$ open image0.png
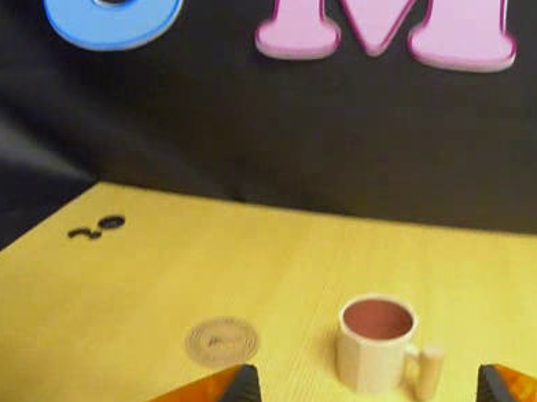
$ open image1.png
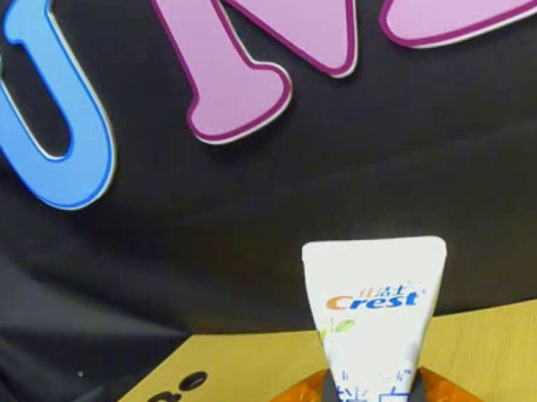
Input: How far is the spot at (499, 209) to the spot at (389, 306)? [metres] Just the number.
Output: 0.268
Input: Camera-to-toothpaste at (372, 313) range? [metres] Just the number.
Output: 0.135
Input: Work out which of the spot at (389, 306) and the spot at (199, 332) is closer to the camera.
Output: spot at (389, 306)
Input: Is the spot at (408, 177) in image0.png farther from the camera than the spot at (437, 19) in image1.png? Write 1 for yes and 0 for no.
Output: 1
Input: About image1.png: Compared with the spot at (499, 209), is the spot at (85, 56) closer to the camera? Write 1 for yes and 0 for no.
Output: 0
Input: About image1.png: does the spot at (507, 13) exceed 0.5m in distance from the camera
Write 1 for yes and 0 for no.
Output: 0
